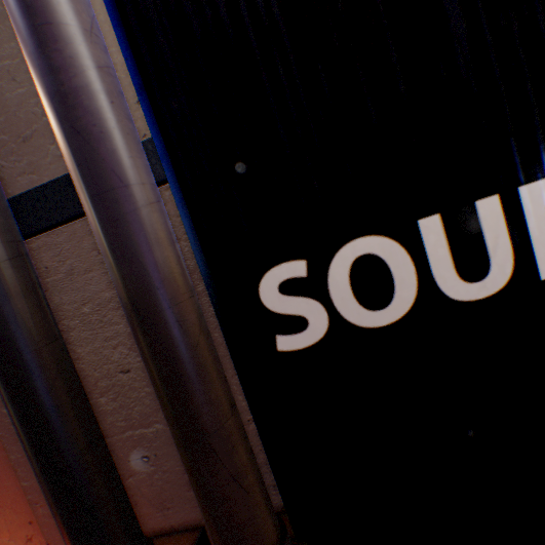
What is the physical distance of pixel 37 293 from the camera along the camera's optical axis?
1044 mm

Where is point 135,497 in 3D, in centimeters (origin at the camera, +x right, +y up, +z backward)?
(-58, -96, -137)

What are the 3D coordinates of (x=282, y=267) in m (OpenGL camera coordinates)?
(0.03, 0.01, -0.98)

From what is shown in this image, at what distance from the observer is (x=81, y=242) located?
1.29 meters

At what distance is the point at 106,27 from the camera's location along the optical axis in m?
1.19

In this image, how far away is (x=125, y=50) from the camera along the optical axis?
1024mm

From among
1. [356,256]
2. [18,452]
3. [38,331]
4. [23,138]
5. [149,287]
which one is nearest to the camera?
[149,287]

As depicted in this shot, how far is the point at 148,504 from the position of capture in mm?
1363

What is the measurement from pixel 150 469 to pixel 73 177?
117 cm

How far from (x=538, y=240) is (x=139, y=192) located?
1.07 meters

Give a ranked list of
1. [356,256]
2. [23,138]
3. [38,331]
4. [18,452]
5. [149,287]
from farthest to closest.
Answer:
[18,452], [23,138], [38,331], [356,256], [149,287]

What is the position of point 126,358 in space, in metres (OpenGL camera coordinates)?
(-0.58, -0.35, -1.31)

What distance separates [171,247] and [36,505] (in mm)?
1468

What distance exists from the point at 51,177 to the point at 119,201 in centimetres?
63

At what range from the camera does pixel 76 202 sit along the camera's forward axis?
4.17 feet

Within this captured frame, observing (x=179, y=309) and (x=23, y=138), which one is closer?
(x=179, y=309)

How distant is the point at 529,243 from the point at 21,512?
2734mm

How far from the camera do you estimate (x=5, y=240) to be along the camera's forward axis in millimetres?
1006

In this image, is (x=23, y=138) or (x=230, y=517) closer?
(x=230, y=517)

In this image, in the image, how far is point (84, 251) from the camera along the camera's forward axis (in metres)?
1.29

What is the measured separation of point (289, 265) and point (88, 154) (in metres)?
0.60

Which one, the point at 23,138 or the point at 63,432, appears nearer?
the point at 63,432

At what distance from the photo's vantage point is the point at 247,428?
4.13ft
